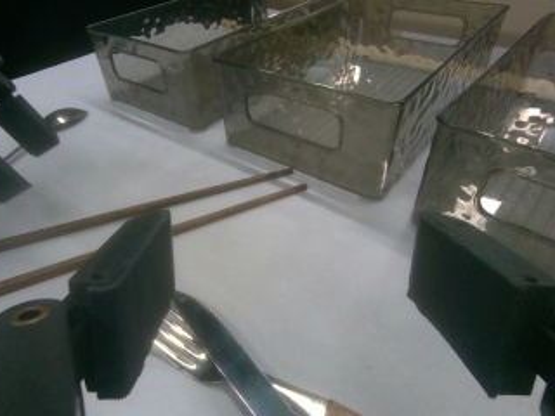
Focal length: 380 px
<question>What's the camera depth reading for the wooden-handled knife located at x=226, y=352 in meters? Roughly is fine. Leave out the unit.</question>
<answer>0.18</answer>
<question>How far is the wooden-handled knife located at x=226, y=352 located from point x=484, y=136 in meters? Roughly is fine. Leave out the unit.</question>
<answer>0.16</answer>
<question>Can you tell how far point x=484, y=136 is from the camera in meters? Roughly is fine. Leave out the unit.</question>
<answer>0.19</answer>
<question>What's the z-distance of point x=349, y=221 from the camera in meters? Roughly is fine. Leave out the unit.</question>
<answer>0.26</answer>
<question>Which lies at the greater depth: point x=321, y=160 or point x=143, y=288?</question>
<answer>point x=321, y=160</answer>
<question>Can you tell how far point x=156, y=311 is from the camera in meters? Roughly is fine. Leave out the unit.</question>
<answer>0.08</answer>
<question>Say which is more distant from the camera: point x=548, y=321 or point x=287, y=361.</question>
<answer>point x=287, y=361</answer>
